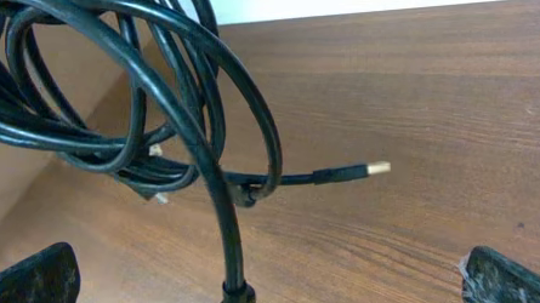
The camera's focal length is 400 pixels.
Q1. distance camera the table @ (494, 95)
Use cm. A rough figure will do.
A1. Somewhere near 47 centimeters.

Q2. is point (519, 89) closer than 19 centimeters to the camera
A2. no

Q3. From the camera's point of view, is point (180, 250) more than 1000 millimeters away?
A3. no

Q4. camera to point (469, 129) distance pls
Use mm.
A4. Somewhere near 456 millimeters.

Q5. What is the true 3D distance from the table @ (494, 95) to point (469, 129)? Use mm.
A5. Roughly 56 millimeters.

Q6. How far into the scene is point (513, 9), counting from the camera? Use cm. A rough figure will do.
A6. Close to 52 centimeters.

